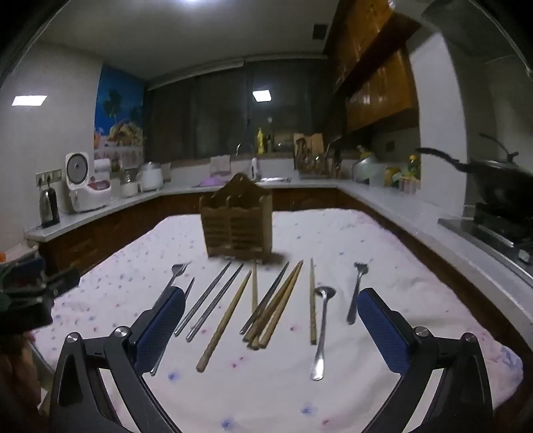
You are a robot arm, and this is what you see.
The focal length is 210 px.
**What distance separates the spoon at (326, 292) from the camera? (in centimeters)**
roughly 31.3 cm

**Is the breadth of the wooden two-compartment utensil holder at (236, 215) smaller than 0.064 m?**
no

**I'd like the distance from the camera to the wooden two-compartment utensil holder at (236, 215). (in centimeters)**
roughly 40.6 cm

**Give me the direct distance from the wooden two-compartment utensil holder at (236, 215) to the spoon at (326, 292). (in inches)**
roughly 8.9 in

